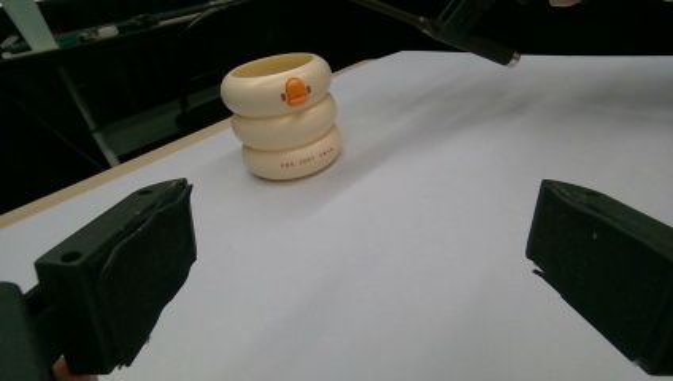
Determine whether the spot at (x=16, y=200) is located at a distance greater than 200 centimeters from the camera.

No.

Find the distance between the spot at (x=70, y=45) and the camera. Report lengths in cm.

96.9 centimeters.

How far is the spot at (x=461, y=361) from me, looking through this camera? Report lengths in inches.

6.5 inches.

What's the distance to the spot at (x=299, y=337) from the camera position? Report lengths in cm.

18.8 centimeters.

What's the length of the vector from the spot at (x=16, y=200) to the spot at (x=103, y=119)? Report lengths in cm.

45.0 centimeters.

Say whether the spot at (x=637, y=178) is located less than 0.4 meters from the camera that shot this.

Yes.

